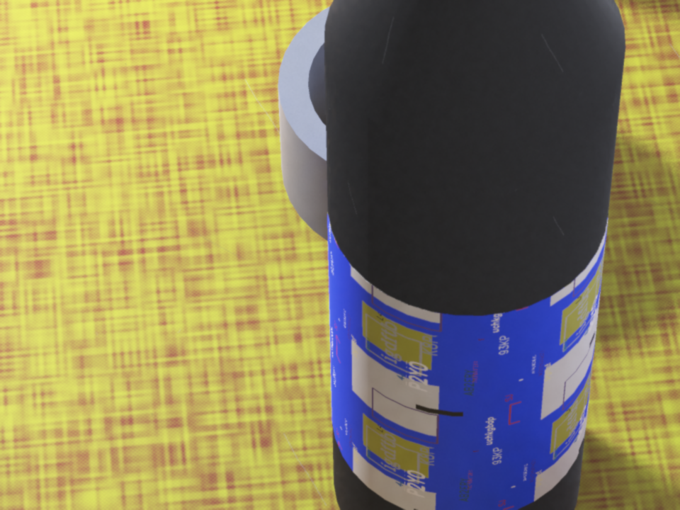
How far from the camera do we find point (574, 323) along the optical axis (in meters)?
0.877

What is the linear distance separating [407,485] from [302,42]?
0.209 m

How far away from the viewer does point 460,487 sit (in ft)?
3.027

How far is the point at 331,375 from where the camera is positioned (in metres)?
0.939

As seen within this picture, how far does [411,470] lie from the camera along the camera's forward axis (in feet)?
3.022

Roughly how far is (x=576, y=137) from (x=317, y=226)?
10.84 inches

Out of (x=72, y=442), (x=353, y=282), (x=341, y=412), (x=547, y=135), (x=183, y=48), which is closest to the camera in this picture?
(x=547, y=135)

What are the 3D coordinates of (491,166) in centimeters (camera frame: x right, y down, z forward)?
(4.3, -2.5, 79.2)

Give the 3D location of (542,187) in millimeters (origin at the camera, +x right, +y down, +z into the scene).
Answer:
(59, -20, 806)

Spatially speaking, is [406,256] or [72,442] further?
[72,442]

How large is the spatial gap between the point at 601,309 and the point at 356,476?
14.1 centimetres

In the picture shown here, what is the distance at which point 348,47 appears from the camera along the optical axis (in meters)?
0.798

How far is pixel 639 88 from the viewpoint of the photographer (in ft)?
3.638

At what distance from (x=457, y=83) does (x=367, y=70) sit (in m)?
0.029

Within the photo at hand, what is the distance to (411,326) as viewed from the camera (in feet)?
2.816

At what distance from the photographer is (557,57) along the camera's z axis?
782 millimetres

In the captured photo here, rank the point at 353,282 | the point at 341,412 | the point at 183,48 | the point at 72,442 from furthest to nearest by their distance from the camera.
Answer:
the point at 183,48 > the point at 72,442 > the point at 341,412 > the point at 353,282

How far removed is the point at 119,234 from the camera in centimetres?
106.6

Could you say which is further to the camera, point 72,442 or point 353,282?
point 72,442

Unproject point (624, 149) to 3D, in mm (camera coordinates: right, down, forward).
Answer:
(111, -41, 1090)

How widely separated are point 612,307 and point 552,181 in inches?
9.58

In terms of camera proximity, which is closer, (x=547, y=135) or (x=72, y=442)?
(x=547, y=135)

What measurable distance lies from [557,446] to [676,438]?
0.094 m
